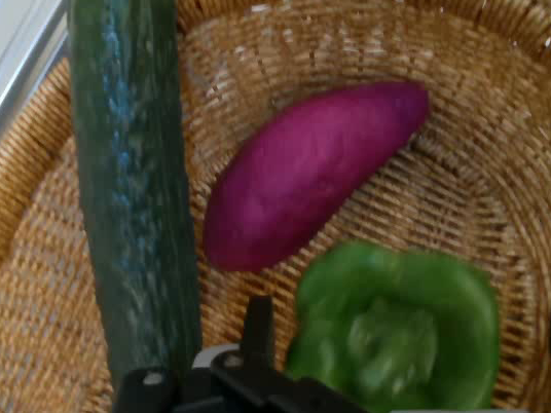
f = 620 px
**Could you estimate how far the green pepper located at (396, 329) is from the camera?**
18.9 centimeters.

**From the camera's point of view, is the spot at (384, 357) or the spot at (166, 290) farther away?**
The spot at (166, 290).

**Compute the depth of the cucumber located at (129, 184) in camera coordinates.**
21.7 centimeters.

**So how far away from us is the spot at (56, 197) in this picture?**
27.4 centimeters.

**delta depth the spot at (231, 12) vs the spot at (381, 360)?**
6.9 centimeters.

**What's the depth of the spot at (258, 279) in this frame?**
28.3 centimeters.

